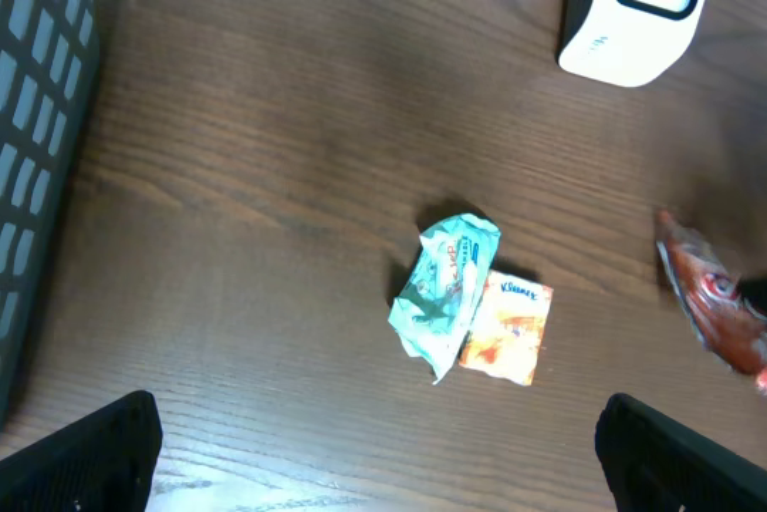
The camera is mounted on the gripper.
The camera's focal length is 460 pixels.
how long the teal packet is?
A: 10.9 centimeters
B: 24.6 centimeters
C: 16.4 centimeters
D: 7.2 centimeters
Answer:
A
For this image, determine the depth of the white barcode scanner.
A: 17.6 centimeters
B: 35.6 centimeters
Answer:
B
Would the teal packet make it through a 9 centimeters-wide passage?
A: Yes
B: No
Answer:
A
